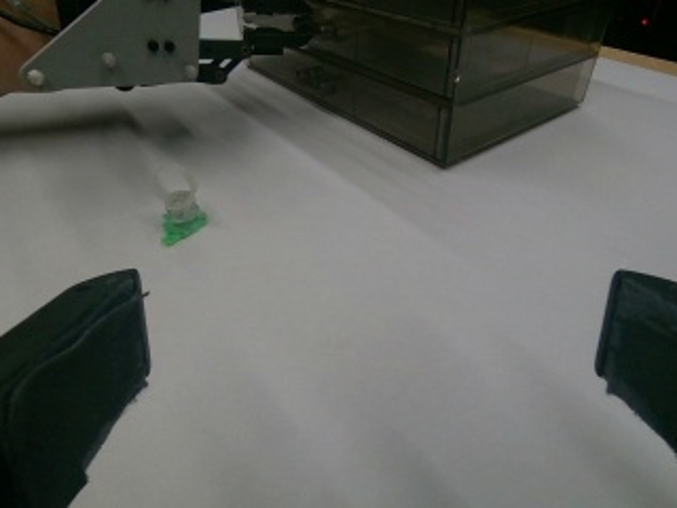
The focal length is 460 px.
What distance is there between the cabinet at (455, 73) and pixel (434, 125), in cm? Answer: 3.1
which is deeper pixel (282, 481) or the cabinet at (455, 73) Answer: cabinet at (455, 73)
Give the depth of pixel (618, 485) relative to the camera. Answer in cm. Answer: 12.3
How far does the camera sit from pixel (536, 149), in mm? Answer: 269
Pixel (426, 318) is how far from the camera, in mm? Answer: 171
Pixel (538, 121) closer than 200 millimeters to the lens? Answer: No
